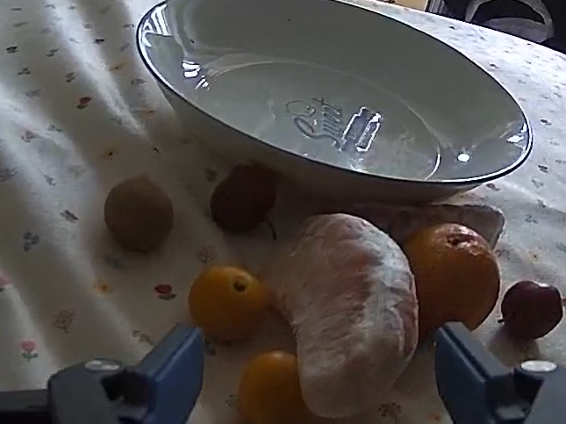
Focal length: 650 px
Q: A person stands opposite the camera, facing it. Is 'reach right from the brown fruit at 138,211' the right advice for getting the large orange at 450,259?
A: no
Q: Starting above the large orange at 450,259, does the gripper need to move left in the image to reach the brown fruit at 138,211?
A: yes
